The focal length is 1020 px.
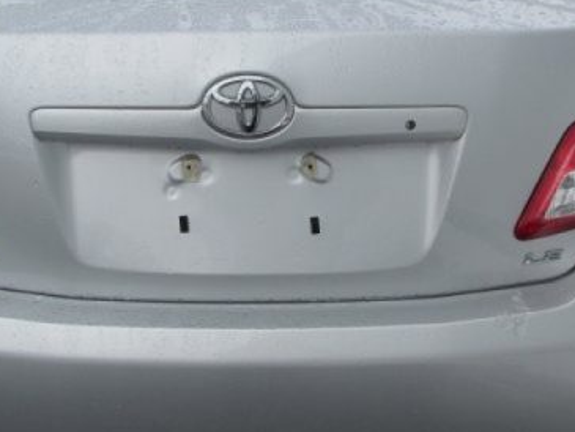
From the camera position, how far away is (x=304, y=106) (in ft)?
5.34

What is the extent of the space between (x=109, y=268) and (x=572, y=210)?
79 centimetres

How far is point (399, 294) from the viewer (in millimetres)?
1701

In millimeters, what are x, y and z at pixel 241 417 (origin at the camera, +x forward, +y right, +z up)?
(1659, -74, -324)

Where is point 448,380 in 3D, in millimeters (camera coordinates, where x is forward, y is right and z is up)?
(1653, 260, -265)

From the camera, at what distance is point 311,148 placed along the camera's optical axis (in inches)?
65.3

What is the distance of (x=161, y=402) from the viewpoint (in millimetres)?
1661

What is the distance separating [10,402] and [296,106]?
68cm

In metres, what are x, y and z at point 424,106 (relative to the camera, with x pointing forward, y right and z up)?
(1.64, 0.22, 0.18)

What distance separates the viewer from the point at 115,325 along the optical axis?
1676 millimetres

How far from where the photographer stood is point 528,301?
171 centimetres

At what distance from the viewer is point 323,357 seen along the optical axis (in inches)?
64.7

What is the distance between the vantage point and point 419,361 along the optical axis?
1648mm

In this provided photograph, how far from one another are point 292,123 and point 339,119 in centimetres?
8

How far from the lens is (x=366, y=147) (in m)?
1.66

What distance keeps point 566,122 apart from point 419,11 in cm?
32

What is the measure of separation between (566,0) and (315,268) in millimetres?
708
